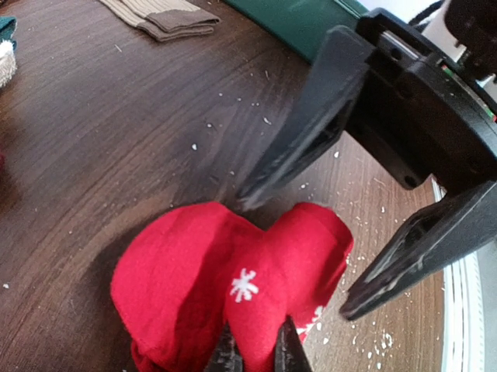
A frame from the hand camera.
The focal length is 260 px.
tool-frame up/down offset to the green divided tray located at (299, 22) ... 158 mm up.
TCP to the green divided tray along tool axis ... 249 mm.
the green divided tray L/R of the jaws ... Right.
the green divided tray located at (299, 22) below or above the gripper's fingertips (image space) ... Above.
